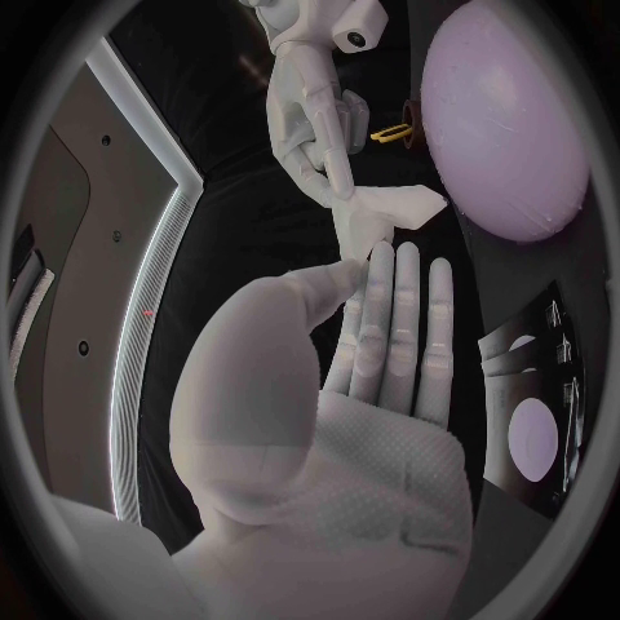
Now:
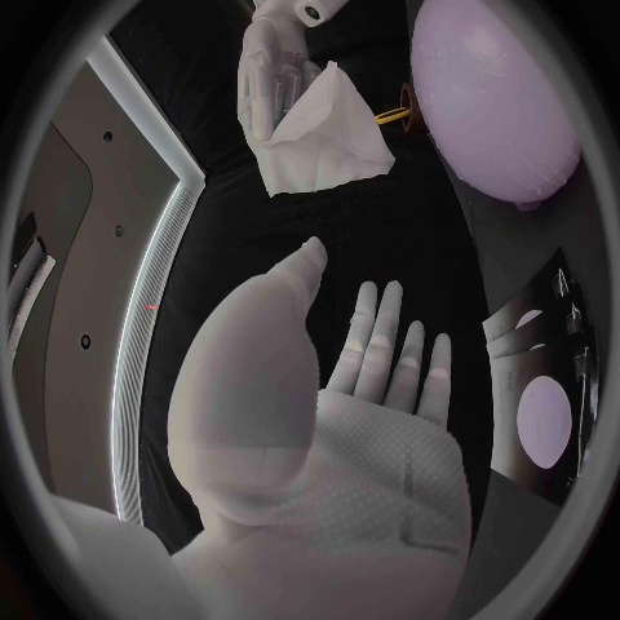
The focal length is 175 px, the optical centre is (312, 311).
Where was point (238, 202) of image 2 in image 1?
[236, 209]
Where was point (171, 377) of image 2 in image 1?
[168, 384]
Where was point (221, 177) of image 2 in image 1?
[219, 183]
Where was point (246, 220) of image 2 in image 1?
[244, 228]
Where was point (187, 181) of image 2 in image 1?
[186, 186]
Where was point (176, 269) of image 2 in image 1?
[173, 275]
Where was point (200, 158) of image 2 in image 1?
[199, 163]
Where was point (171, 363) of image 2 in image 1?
[168, 370]
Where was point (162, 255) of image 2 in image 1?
[159, 260]
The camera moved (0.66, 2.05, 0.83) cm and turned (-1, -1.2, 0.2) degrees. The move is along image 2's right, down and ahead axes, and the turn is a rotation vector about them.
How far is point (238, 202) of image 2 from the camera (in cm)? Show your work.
Same point in image 1: (236, 209)
Lens distortion: too large to triangulate
Estimated depth ≈ 95.7 cm
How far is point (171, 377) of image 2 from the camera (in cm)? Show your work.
Same point in image 1: (168, 384)
Lens distortion: too large to triangulate
Estimated depth ≈ 77.6 cm
